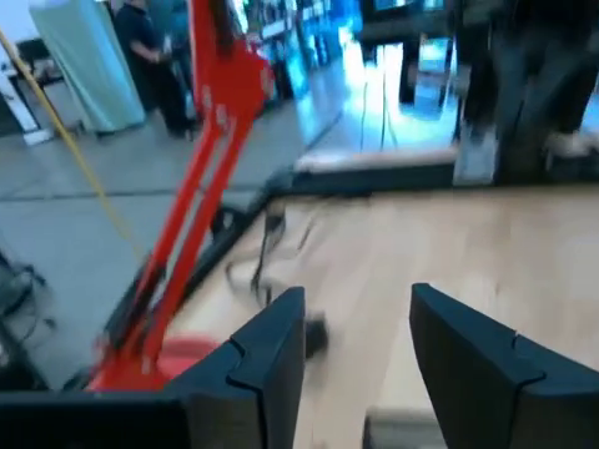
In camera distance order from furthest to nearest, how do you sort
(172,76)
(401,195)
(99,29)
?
1. (99,29)
2. (172,76)
3. (401,195)

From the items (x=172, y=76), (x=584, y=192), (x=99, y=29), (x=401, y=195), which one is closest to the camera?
(x=584, y=192)

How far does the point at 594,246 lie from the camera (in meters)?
0.376

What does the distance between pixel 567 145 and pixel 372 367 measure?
0.396 m

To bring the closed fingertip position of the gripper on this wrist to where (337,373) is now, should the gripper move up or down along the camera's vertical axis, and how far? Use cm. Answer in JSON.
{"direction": "down", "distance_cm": 10.4}

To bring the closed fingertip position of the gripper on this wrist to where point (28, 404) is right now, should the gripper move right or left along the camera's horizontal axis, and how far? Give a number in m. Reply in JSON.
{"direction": "left", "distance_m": 0.038}

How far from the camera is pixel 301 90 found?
4977 millimetres

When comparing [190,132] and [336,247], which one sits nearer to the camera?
[336,247]

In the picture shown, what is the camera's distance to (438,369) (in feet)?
0.272

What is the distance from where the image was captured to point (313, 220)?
1.854ft

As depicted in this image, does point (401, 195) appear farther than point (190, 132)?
No

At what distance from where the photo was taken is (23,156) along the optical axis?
5.445 m

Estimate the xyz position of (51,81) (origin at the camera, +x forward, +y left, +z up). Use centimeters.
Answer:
(533.2, 319.4, 184.4)

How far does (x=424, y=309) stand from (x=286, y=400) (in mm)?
36

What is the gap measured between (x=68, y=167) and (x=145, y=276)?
528.3 centimetres

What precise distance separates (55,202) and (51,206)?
10.1 cm

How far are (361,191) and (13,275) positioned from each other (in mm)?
2655

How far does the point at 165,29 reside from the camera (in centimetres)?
401.1

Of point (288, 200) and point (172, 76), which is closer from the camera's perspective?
point (288, 200)

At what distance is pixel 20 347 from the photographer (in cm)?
170.3

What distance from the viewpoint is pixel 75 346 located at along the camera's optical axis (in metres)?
1.882

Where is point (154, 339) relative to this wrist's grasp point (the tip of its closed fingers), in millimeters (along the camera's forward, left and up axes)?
(180, 117, -61)

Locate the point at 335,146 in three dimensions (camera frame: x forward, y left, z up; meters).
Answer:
(3.156, -0.280, 0.607)

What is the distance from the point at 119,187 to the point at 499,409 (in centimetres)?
404.2

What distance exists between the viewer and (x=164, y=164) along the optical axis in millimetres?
4027

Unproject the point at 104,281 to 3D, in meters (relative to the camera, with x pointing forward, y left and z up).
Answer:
(2.338, 1.111, -0.325)

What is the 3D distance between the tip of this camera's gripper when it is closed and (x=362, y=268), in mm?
340
